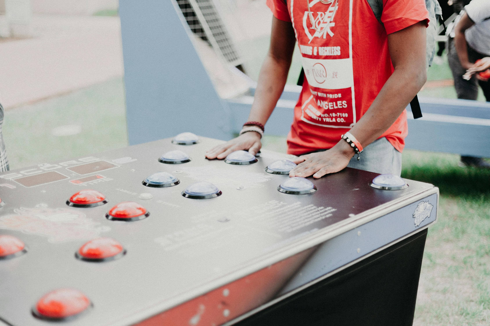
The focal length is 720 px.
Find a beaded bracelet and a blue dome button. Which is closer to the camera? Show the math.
Beaded bracelet: pixel (353, 143), depth ≈ 195.3 cm
Blue dome button: pixel (201, 190), depth ≈ 166.0 cm
Compare the depths: 166.0 < 195.3
Closer to the camera: blue dome button
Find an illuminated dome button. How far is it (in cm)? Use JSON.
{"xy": [61, 304], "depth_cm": 124.9}
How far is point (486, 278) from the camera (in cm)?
287.3
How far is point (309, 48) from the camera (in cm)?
210.7
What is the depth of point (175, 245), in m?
1.436
